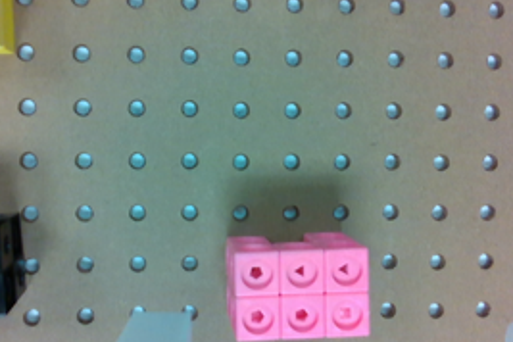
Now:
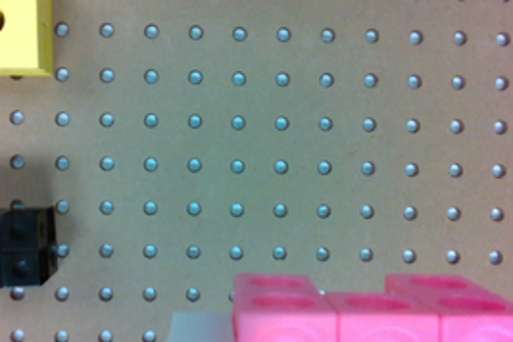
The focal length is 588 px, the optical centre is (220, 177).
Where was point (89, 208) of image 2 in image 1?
[63, 214]
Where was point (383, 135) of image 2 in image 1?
[409, 123]
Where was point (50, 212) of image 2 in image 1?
[16, 221]
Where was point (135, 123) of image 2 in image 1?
[117, 112]
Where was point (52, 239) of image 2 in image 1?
[19, 253]
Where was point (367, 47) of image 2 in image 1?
[392, 19]
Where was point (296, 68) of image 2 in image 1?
[309, 44]
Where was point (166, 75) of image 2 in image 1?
[154, 54]
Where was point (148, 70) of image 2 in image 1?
[133, 47]
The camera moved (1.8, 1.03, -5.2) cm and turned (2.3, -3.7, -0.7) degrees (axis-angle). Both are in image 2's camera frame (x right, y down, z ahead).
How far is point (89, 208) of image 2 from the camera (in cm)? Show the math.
In image 1: (63, 214)
Lens distortion: small
With the camera's turn undone = (63, 214) rotated by (-2.3, 3.7, 0.7) degrees = (102, 235)
Disparity in y = 235 - 208 = 27 px
Pixels from centre = 235 - 177 = 58 px
Depth = (focal length * move down - pixels from centre * move ahead) / disparity = (588 * 1.03 - 58 * (-5.2)) / 27 = (605.64 - (-301.6)) / 27 = 907.24 / 27 = 33.6 cm
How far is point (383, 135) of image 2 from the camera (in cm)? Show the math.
In image 1: (409, 123)
Lens distortion: small
With the camera's turn undone = (409, 123) rotated by (-2.3, 3.7, 0.7) degrees = (452, 148)
Disparity in x = 452 - 383 = 69 px
Pixels from centre = 452 - 220 = 232 px
Depth = (focal length * move right - pixels from centre * move ahead) / disparity = (588 * 1.8 - 232 * (-5.2)) / 69 = (1058.4 - (-1206.4)) / 69 = 2264.8 / 69 = 32.8 cm
